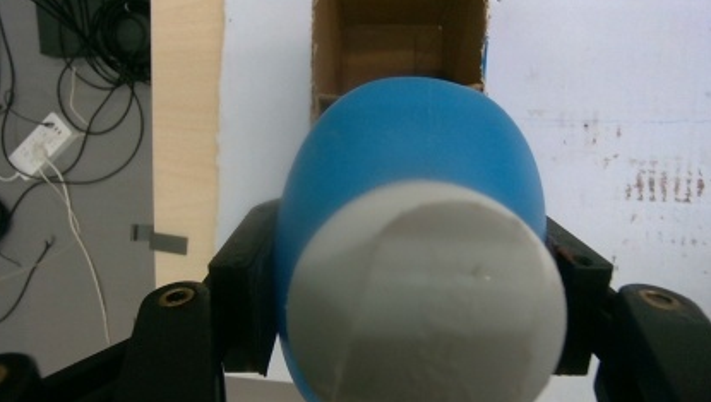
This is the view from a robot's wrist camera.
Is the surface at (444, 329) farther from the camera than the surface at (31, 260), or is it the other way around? The surface at (31, 260)
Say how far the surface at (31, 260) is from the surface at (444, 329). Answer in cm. 164.2 cm
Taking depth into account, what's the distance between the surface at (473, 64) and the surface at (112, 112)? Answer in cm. 126.6 cm
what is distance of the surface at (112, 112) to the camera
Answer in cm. 115.6 cm
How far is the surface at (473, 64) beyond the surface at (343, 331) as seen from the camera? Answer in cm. 16.6 cm
